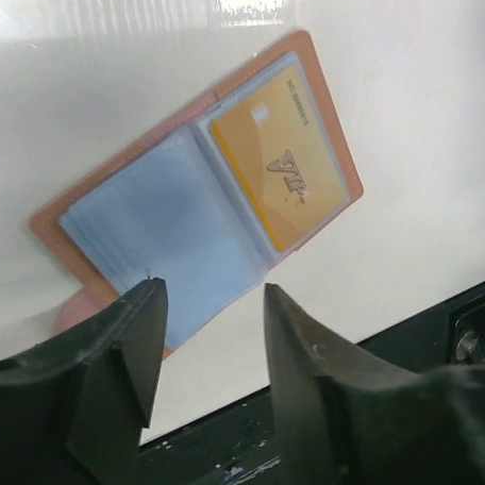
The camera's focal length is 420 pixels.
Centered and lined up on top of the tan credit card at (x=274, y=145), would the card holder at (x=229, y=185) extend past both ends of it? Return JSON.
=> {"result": "yes"}
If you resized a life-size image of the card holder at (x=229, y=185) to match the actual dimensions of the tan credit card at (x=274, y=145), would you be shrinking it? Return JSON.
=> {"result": "yes"}
